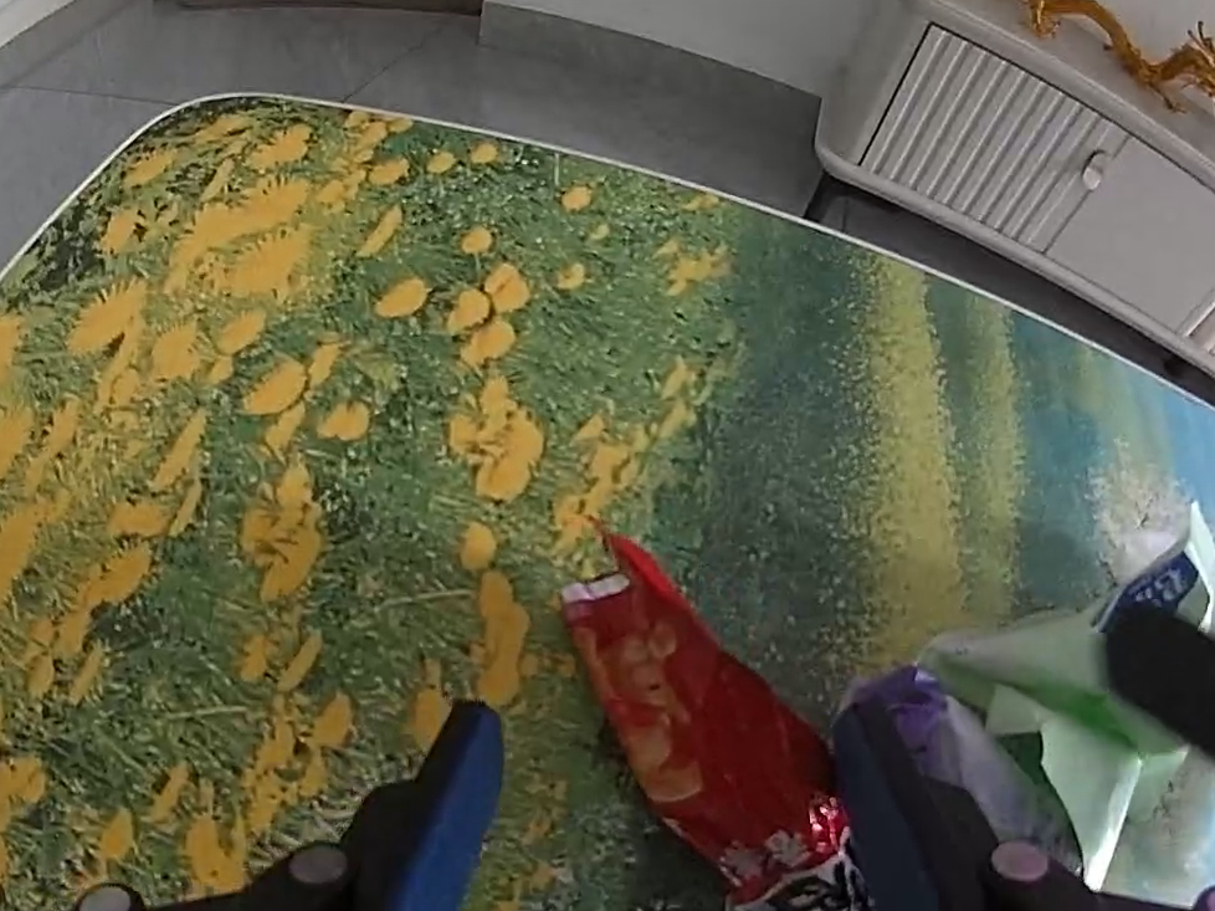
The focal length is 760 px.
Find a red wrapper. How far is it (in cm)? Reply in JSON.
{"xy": [726, 763], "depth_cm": 12.6}
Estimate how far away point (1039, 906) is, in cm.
6.7
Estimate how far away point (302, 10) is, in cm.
111.7
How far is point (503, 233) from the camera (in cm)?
21.3
